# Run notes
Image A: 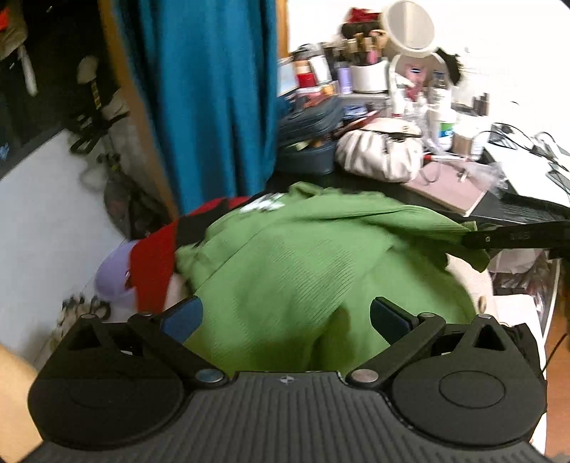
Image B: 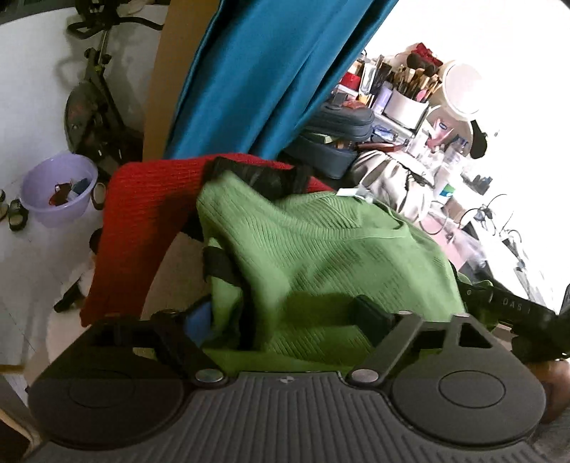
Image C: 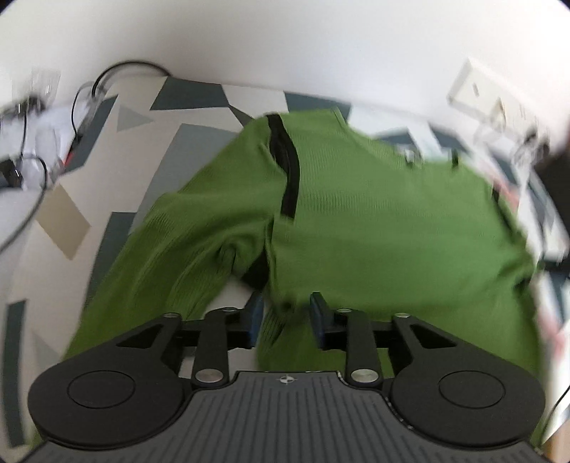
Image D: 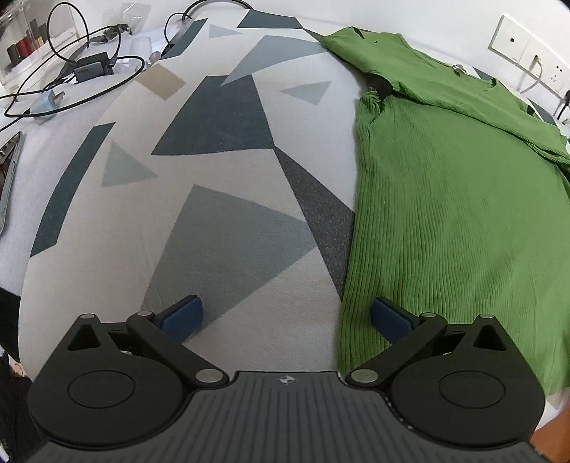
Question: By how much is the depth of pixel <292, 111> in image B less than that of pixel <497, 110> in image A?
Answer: 8.7 in.

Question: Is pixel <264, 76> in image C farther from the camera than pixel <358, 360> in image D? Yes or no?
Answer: Yes.

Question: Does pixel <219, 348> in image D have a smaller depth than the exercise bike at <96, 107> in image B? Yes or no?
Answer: Yes.

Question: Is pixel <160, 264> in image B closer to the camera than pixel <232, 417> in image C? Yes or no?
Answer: No.

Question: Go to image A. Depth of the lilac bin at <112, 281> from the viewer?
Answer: Approximately 51.9 in.

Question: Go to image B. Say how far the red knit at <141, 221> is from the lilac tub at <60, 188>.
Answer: Approximately 51.7 in.

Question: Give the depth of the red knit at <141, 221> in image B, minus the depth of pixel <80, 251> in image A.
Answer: -45.7 in.

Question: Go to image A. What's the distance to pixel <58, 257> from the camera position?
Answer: Approximately 48.2 in.

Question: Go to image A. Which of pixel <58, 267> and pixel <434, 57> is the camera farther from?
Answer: Pixel <58, 267>.

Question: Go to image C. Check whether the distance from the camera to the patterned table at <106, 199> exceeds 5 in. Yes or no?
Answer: Yes.

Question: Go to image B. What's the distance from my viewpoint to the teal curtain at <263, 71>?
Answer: Approximately 13.2 in.

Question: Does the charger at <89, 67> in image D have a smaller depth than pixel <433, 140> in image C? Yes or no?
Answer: Yes.

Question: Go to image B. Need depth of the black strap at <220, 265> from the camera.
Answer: Approximately 5.9 in.

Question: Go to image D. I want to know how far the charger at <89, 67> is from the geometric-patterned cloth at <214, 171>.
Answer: Approximately 12.6 in.

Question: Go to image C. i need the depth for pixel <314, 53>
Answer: Approximately 12.4 in.

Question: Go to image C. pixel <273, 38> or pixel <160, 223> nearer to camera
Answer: Pixel <160, 223>.

